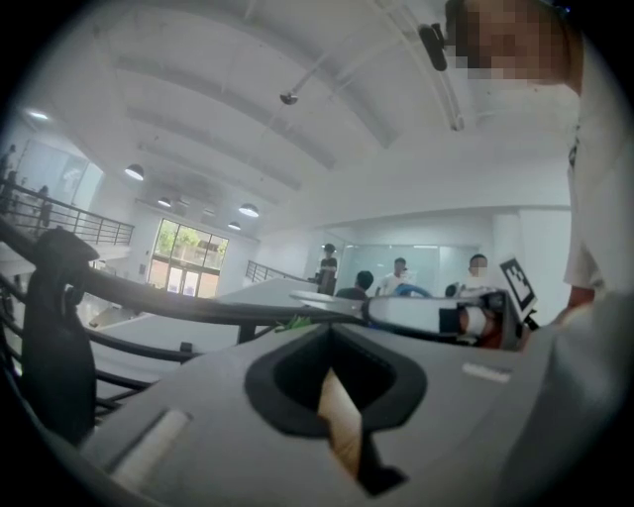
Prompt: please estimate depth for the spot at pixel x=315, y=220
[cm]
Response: 339.7 centimetres.

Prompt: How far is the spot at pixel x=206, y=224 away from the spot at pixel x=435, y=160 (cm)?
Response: 745.0 centimetres.

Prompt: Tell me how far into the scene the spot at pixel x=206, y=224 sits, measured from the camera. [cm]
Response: 525.1 centimetres.

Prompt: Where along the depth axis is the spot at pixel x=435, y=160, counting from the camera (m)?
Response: 1.617 metres.

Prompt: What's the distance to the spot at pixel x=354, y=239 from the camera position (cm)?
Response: 483.3 centimetres.

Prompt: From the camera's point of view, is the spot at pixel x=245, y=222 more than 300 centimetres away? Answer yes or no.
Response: Yes.

